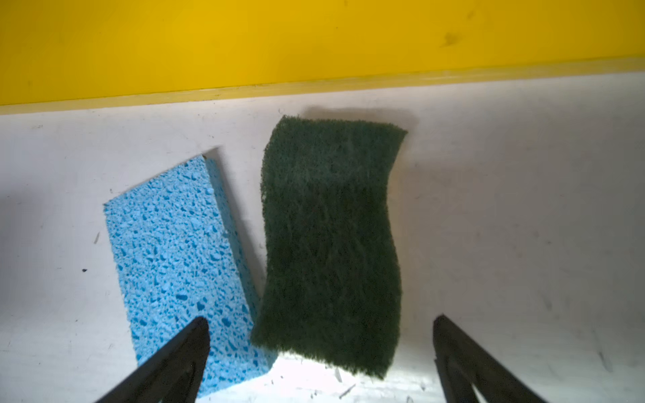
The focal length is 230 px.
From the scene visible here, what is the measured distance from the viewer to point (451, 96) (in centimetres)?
12.9

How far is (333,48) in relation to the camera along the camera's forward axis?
0.132m

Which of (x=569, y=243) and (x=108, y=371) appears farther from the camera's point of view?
(x=108, y=371)

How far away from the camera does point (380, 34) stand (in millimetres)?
128

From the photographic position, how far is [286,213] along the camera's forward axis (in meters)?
0.114

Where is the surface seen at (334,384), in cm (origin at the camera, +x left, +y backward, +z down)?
(-0.7, -12.4, 9.4)

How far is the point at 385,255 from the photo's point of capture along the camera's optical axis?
0.103 m

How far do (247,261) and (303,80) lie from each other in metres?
0.107

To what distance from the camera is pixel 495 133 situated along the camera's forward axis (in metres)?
0.123

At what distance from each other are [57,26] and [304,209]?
0.236 metres

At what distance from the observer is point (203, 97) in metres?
0.152

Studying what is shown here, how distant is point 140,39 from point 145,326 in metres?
0.175

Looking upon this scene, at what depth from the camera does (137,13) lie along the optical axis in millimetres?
159

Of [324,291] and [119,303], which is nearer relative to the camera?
[324,291]

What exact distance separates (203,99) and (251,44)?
4.7 cm

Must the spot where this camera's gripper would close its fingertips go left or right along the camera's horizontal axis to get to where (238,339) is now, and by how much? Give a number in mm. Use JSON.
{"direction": "left", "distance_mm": 45}

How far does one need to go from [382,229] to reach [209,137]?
125 millimetres

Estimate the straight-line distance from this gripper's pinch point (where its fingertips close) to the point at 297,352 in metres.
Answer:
0.025

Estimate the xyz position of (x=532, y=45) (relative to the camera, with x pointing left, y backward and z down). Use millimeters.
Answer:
(-107, -114, -72)

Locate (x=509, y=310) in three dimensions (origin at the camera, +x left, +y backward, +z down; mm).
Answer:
(-95, -114, 52)

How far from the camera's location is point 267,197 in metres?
0.118

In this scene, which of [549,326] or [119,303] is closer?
[549,326]

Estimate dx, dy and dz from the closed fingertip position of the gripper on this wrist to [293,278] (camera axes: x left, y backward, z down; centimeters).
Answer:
(1.4, -1.5, -1.5)

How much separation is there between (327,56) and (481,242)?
0.420ft

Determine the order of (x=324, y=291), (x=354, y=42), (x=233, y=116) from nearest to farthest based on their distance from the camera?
(x=324, y=291), (x=354, y=42), (x=233, y=116)

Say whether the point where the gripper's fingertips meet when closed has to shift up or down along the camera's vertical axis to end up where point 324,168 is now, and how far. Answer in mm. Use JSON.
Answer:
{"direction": "up", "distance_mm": 65}

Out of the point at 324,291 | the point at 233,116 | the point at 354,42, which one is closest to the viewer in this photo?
the point at 324,291
